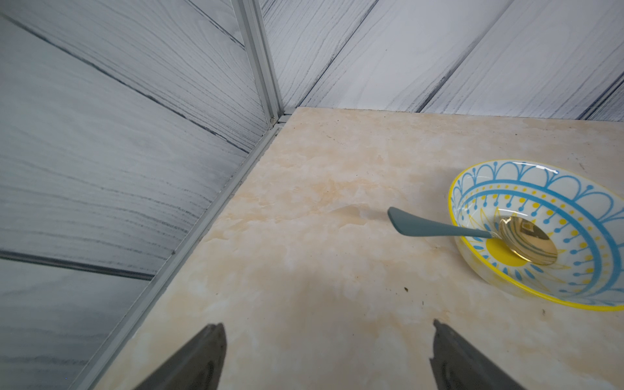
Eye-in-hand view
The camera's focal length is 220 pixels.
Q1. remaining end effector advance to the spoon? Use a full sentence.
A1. Projected onto the approach axis, the distance from the fingertips to the spoon comes to 7.6 cm.

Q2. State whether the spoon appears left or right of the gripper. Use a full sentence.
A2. Relative to my fingers, the spoon is on my right.

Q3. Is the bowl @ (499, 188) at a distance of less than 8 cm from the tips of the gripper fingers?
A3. No.

